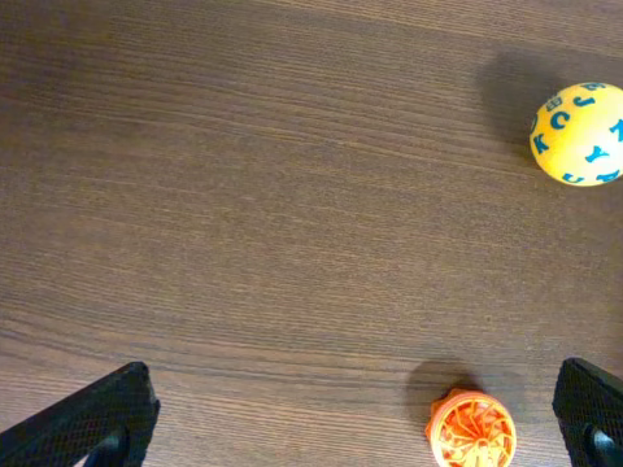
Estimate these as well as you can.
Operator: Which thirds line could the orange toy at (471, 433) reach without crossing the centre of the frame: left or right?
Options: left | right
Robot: right
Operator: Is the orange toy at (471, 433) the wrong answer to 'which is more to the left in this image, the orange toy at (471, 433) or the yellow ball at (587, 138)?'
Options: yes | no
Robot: no
